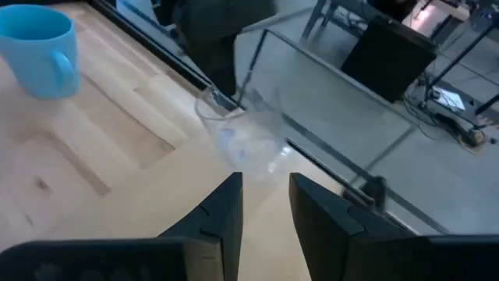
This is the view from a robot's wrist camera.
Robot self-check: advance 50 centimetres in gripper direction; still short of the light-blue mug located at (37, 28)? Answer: No.
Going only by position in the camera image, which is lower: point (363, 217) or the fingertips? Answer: Point (363, 217) is lower in the camera image.
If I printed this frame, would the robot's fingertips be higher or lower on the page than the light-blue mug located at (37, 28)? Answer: In the frame, the robot's fingertips appear lower than the light-blue mug located at (37, 28).
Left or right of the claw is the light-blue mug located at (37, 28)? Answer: The answer is left.
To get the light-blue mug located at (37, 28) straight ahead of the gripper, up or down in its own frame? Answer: It's up in the gripper's frame.
